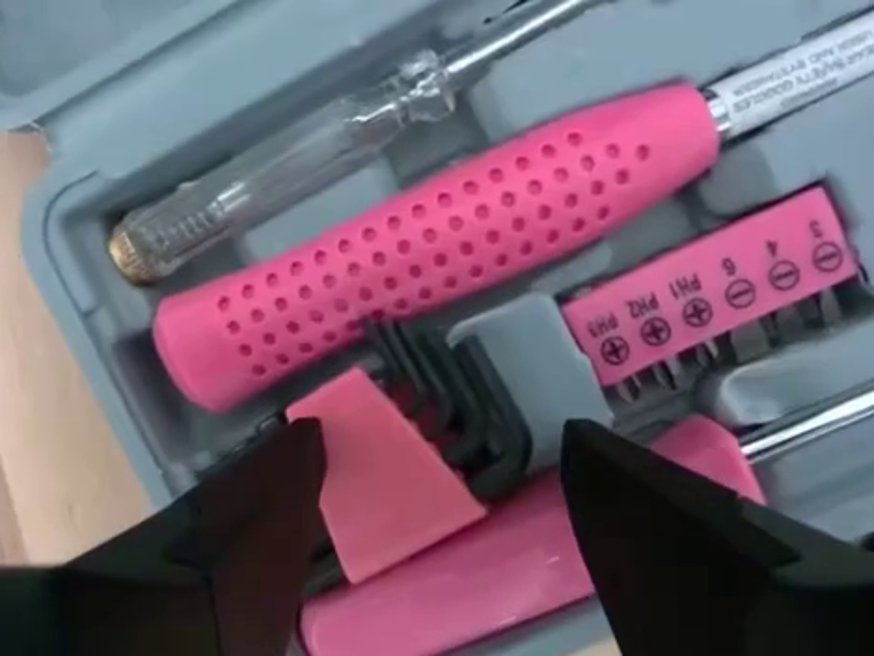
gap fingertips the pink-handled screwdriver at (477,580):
0.026 m
